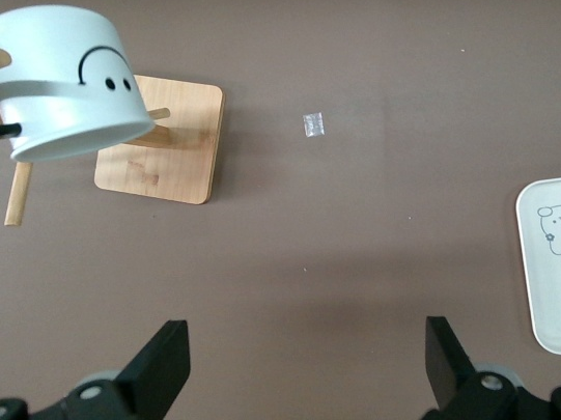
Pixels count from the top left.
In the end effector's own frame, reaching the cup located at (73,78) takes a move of 16.1 centimetres to the left, 11.7 centimetres up and 10.7 centimetres forward.
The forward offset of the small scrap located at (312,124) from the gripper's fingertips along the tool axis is 37.8 centimetres.
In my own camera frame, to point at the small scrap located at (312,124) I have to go up.
